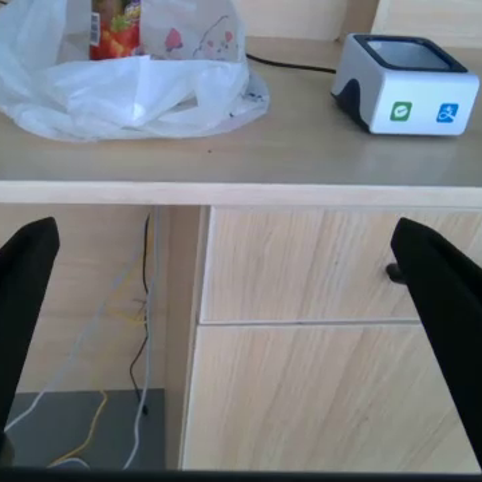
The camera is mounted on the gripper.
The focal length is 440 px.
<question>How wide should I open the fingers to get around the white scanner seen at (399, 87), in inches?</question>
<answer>Around 5.1 inches</answer>
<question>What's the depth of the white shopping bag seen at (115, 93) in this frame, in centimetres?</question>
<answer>Around 27.7 centimetres</answer>
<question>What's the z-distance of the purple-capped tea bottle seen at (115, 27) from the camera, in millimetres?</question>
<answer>Around 458 millimetres</answer>
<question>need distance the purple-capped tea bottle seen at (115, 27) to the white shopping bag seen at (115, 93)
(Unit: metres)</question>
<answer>Around 0.228 metres</answer>
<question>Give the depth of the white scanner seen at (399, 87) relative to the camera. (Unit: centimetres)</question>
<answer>Around 38.1 centimetres</answer>
